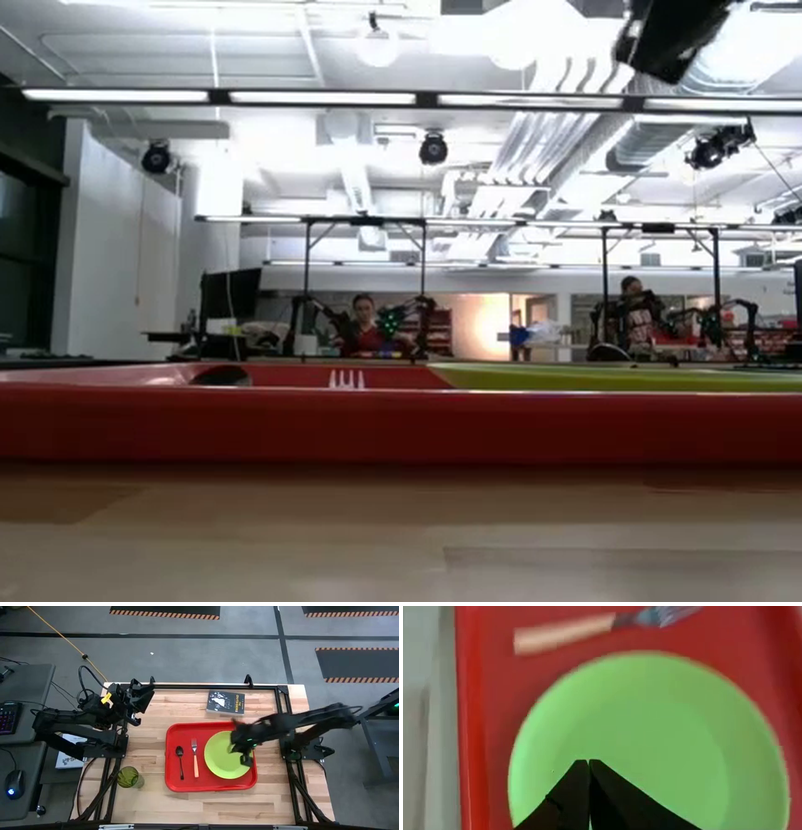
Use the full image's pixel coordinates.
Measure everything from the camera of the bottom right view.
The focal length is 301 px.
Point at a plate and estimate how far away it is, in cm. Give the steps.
Location: (658, 739)
Endpoints: (516, 737), (778, 745)
Apparent size = sqrt((778 - 516)**2 + (745 - 737)**2) = 262 px
Physical size ~ 24.3 cm
Depth = focal length * physical size / apparent size = 301 * 24.3 / 262 = 27.9 cm
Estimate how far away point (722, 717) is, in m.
0.285
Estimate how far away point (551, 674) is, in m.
0.336
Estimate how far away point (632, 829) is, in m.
0.060
